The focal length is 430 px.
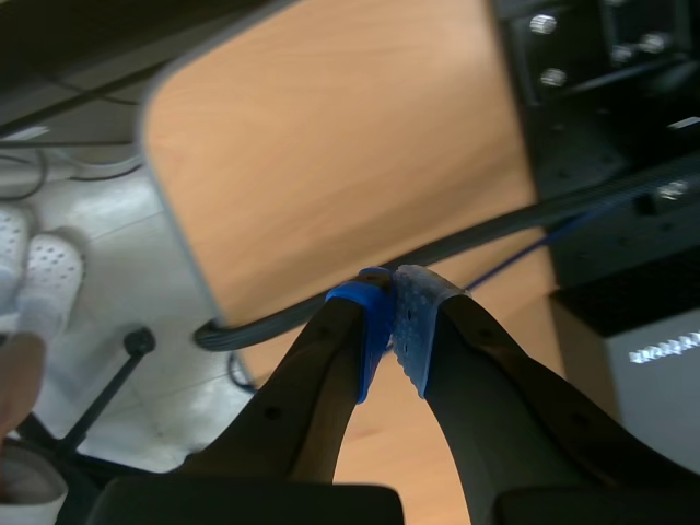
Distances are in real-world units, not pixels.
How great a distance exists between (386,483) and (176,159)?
0.297 meters

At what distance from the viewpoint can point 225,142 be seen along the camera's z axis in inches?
11.02

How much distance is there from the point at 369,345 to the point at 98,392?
1.296 m

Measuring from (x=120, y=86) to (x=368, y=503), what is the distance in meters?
0.592

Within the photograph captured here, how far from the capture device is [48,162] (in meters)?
0.894

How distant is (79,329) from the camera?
1.109 meters

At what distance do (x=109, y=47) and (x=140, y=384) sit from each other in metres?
0.963

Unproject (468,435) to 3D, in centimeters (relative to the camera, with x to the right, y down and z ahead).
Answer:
(2.4, 3.5, 9.0)

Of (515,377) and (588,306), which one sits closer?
(515,377)

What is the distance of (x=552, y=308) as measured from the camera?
0.307 metres

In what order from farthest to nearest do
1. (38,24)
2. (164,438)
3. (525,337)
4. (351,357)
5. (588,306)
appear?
(164,438)
(38,24)
(525,337)
(588,306)
(351,357)

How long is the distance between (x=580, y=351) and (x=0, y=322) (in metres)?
1.235

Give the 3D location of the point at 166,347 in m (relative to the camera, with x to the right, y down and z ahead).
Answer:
(-0.489, 0.200, 1.124)

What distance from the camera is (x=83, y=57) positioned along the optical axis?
0.423 metres

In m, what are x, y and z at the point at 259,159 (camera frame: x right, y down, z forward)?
(-0.062, -0.074, 0.283)

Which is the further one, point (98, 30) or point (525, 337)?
point (98, 30)

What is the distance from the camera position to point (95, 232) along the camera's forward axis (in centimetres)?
103.9

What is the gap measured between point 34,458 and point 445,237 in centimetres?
77.6

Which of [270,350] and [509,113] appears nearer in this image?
[509,113]

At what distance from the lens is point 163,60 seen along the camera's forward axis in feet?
1.577

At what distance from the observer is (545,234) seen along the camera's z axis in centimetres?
29.8

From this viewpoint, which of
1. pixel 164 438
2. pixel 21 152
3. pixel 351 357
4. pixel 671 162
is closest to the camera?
pixel 351 357

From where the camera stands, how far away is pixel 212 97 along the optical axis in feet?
0.894
